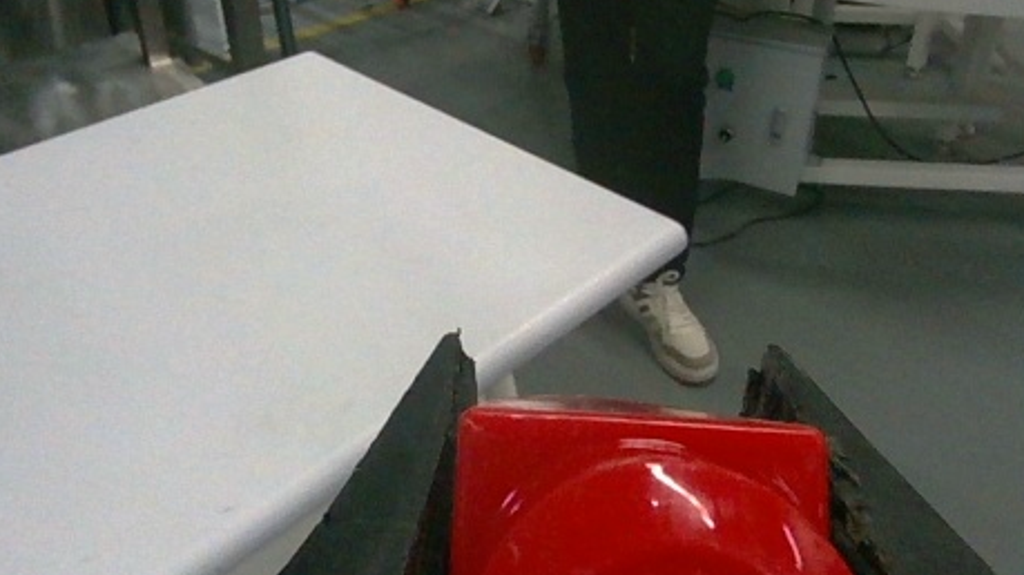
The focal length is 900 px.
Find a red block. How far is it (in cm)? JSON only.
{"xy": [659, 558], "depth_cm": 6.2}
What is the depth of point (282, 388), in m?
0.508
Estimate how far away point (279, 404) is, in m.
0.497
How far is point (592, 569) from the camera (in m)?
0.063
